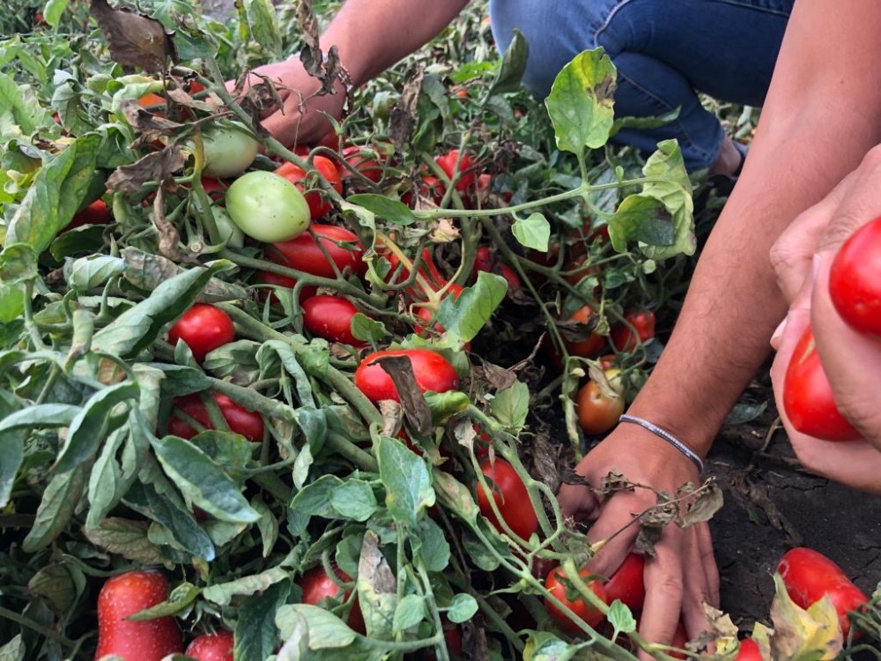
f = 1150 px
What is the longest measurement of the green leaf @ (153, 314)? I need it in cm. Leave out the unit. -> 8.8
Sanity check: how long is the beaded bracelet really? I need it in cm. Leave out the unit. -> 6.9
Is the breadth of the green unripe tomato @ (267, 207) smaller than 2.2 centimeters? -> no
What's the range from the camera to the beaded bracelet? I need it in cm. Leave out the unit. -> 85.8
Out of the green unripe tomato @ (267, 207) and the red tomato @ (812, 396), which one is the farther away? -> green unripe tomato
